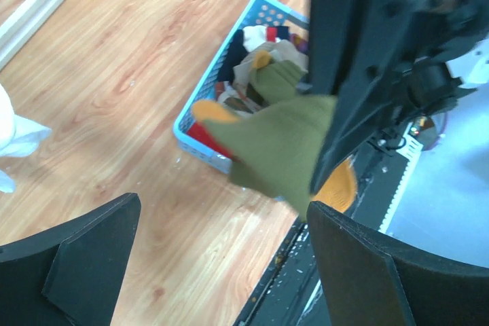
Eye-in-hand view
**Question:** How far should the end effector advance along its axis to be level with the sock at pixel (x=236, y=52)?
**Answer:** 0.362 m or so.

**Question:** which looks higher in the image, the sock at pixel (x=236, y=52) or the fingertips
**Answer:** In the image, the sock at pixel (x=236, y=52) appears higher than the fingertips.

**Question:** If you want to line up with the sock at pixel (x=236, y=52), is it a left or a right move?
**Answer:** Right, judging by the image.

